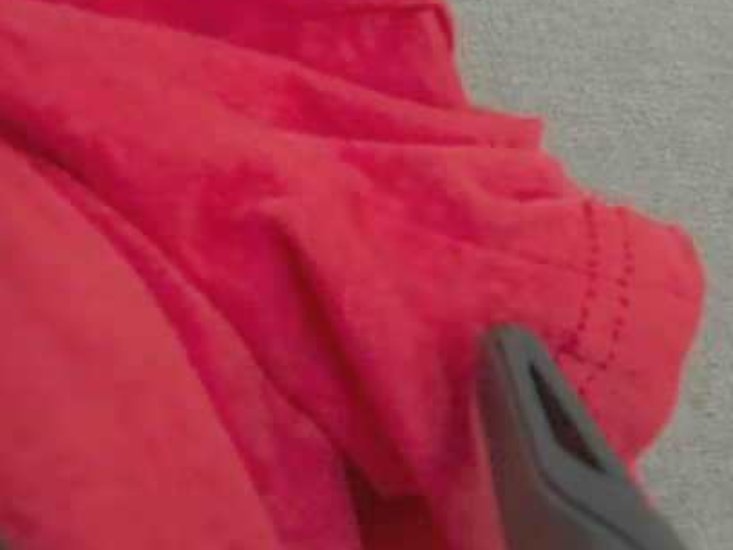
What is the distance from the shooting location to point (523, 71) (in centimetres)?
21.0

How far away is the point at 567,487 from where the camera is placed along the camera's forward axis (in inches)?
3.17

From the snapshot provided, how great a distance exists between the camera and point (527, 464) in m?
0.085

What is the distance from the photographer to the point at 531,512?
8.4 centimetres

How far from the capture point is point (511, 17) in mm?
219

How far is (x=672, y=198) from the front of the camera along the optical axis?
0.670 ft

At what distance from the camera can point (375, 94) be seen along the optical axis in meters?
0.119
